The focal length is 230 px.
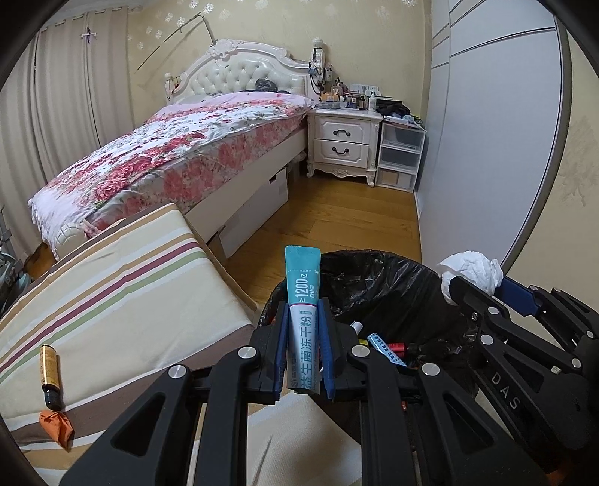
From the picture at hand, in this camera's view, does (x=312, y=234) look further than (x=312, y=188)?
No

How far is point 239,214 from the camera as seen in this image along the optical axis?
1087 millimetres

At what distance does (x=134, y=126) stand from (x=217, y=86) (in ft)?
4.697

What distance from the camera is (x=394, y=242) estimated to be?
47.06 inches

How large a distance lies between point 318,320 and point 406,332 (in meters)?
0.253

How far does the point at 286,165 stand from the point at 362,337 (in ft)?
4.452

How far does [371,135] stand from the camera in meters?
1.409

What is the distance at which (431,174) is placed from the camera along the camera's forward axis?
1157mm

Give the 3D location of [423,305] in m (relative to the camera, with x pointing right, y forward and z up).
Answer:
(0.173, 0.290, -0.077)

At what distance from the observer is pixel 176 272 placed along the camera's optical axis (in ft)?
0.667

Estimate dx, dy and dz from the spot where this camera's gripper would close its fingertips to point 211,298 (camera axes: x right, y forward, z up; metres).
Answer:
(-0.078, 0.052, -0.005)

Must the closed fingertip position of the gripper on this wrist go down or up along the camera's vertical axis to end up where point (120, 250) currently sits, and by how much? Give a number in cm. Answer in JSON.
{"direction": "up", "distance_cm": 3.6}

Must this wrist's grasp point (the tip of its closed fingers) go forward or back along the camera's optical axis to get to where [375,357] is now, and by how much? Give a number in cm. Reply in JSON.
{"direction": "back", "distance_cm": 5.7}

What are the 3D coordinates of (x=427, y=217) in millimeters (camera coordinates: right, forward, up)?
(675, 1106, 186)

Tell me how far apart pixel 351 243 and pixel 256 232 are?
0.527 m

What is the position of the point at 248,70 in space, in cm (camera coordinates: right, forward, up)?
(-50.1, 157.7, 165.5)

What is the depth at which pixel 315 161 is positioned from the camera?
5.460ft

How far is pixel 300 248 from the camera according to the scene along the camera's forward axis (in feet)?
0.491

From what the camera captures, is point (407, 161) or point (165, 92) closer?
point (407, 161)

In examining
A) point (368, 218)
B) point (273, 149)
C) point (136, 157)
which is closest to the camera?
point (136, 157)

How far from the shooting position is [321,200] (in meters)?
1.513

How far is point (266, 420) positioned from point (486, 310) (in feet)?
0.464

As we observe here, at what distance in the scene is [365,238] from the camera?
1.225 meters

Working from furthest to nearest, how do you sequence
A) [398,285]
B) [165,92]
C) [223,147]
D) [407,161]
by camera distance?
1. [165,92]
2. [407,161]
3. [223,147]
4. [398,285]

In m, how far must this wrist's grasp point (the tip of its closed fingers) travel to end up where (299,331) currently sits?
0.024

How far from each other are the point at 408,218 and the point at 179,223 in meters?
1.393

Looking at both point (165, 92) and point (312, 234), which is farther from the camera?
point (165, 92)
